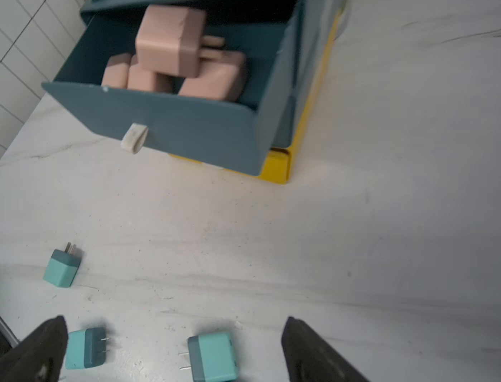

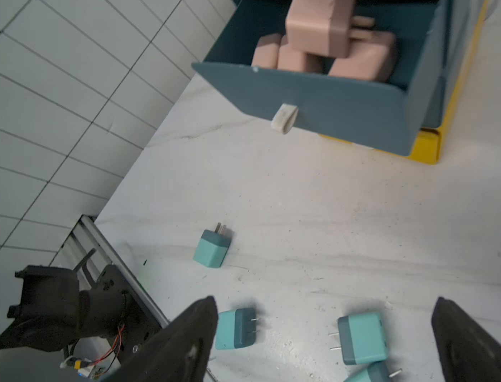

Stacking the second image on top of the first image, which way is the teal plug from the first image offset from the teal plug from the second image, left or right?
left

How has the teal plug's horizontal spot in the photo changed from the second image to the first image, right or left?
left

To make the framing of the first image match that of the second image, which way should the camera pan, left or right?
left

